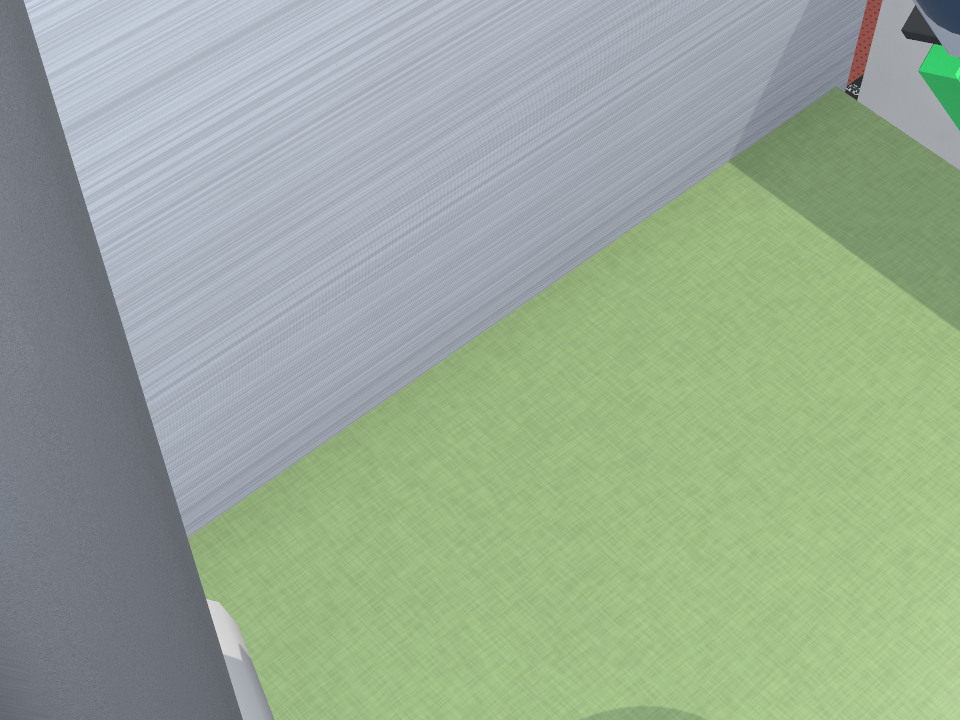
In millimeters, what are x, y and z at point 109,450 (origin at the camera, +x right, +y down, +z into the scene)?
(-90, 22, 402)

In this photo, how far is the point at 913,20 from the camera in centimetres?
56.3

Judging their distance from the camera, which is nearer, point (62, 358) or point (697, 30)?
point (62, 358)

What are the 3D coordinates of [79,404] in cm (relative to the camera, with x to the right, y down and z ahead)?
(-9.2, 1.0, 38.0)

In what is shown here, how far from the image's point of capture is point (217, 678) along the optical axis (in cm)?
52.9

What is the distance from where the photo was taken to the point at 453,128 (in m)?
0.792

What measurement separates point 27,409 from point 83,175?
289 millimetres

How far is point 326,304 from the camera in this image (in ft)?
2.656

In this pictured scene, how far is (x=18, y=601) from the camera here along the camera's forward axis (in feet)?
1.372

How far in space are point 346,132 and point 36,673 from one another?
34.8 cm

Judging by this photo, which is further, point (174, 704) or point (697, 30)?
point (697, 30)

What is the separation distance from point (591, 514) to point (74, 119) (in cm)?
36.6

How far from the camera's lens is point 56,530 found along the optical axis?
0.402 m

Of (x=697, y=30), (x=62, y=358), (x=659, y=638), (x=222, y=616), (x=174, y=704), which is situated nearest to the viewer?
(x=62, y=358)

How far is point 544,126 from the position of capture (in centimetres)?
84.8

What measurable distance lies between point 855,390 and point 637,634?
0.651ft

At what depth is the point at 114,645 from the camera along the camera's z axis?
17.82 inches

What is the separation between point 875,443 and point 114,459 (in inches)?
22.56

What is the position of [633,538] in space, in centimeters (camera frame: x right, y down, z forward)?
(7.9, 9.2, 85.5)

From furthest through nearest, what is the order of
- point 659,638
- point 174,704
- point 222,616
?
1. point 659,638
2. point 222,616
3. point 174,704

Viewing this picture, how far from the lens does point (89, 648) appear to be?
1.461 feet

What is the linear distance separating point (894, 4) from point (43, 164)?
842 mm

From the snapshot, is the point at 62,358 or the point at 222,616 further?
the point at 222,616
